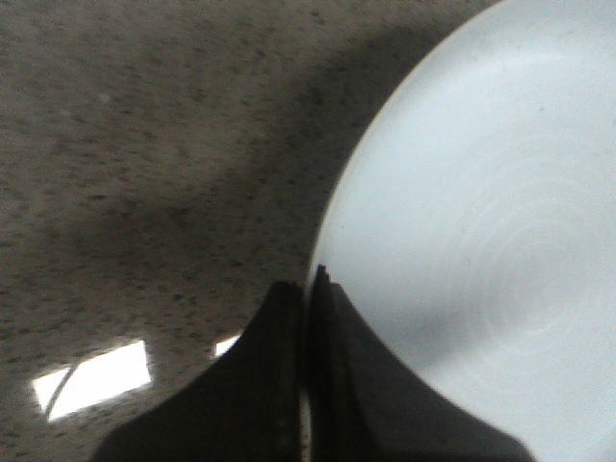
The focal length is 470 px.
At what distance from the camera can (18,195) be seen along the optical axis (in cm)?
17.8

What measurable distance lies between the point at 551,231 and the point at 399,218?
6.2 cm

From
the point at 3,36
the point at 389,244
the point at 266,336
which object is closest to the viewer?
the point at 266,336

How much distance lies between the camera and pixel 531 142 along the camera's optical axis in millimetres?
164

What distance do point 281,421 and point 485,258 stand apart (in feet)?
0.404

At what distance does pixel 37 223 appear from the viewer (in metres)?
0.179

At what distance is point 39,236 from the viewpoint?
0.586 ft

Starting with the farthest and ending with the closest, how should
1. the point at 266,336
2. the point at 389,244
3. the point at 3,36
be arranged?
the point at 3,36 > the point at 389,244 > the point at 266,336

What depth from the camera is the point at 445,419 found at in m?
0.066

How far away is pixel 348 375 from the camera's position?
7.7cm

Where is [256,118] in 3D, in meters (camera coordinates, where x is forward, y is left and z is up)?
(0.198, 0.022, 0.038)

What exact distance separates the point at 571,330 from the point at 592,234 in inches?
1.49

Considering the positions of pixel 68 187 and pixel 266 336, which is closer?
pixel 266 336

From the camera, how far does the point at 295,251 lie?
0.200m

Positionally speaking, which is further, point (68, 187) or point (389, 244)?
point (68, 187)

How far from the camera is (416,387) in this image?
0.075 meters

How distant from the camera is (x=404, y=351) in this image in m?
0.162

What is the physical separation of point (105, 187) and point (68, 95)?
3.7cm

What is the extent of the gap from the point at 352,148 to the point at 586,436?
0.152 m

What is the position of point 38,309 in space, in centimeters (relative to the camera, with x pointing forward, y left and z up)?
(17.8, 10.1, -3.7)

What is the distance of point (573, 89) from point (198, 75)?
14.0cm

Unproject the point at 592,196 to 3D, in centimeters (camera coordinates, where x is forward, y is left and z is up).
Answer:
(17.6, -10.5, 0.5)

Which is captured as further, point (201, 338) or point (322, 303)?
point (201, 338)
